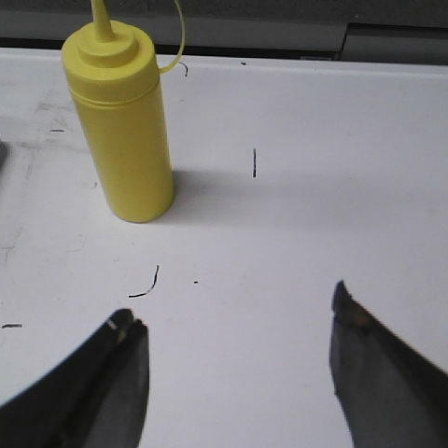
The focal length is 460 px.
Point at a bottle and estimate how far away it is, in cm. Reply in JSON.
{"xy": [109, 56], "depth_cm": 28.5}
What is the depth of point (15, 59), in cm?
54.6
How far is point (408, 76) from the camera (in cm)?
54.5
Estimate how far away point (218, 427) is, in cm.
32.2
